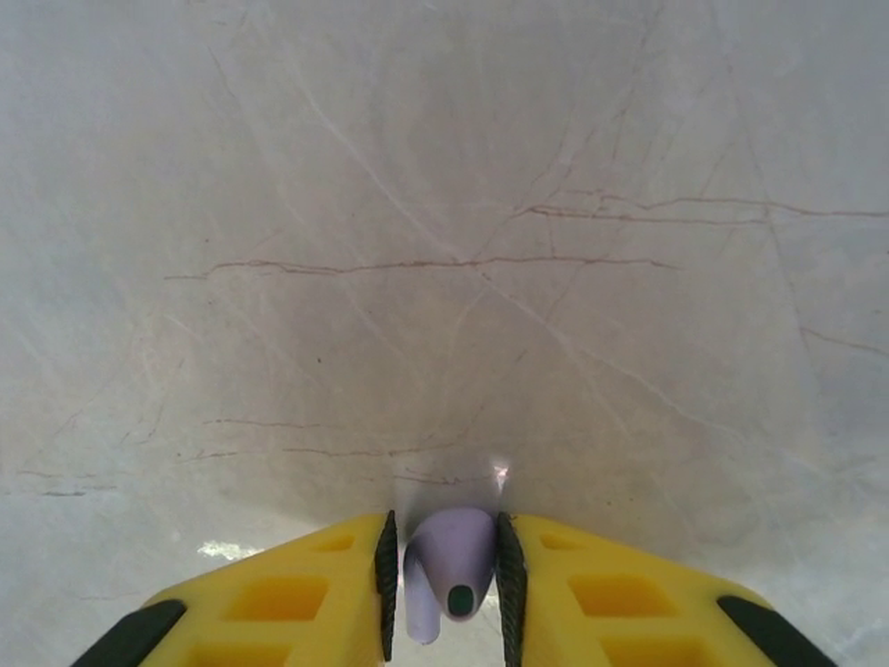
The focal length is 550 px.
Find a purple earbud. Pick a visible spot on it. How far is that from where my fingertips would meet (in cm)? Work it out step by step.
Where the fingertips would meet: at (446, 541), depth ≈ 9.3 cm
Purple earbud: at (453, 553), depth ≈ 8.5 cm
Forward = object depth - fingertip depth = 8.5 - 9.3 = -0.8 cm
Right of the fingertips ≈ 0.1 cm
Down from the fingertips ≈ -0.1 cm
Straight-line distance = sqrt(forward^2 + right^2 + down^2) = sqrt((-0.8)^2 + 0.1^2 + (-0.1)^2) = 0.8 cm
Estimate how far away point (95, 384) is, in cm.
9.4
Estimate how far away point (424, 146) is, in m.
0.071
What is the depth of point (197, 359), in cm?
8.8
